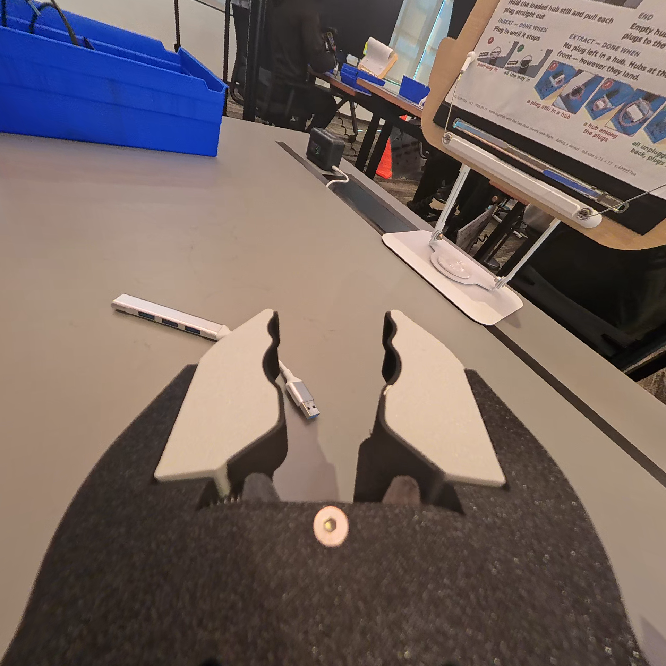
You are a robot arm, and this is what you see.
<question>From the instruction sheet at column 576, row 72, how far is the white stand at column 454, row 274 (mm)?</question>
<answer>242</answer>
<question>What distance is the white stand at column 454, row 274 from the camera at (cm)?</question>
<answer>44.5</answer>
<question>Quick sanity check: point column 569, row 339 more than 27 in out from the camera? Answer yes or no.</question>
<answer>No.</answer>
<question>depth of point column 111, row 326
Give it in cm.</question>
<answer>21.3</answer>
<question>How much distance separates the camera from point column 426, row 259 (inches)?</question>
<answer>18.3</answer>
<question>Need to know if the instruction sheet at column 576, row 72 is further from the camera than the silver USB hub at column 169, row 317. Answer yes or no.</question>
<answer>Yes.</answer>
